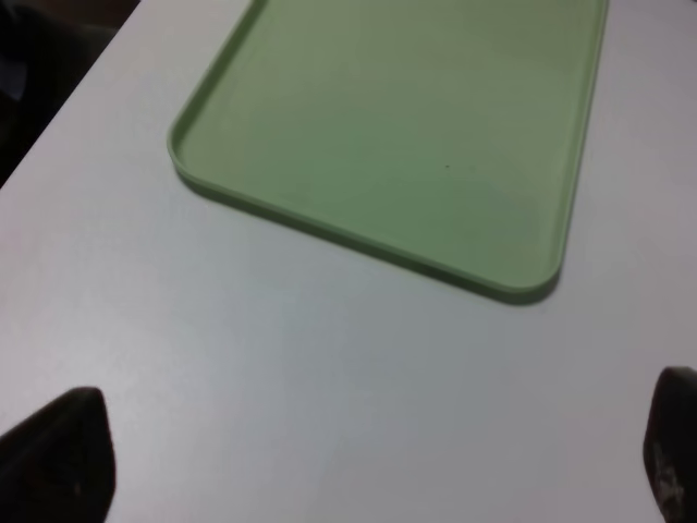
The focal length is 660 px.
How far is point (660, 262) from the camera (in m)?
0.430
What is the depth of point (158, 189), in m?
0.414
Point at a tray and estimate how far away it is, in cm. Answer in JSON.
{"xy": [415, 119], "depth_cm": 46.4}
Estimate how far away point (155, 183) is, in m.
0.415
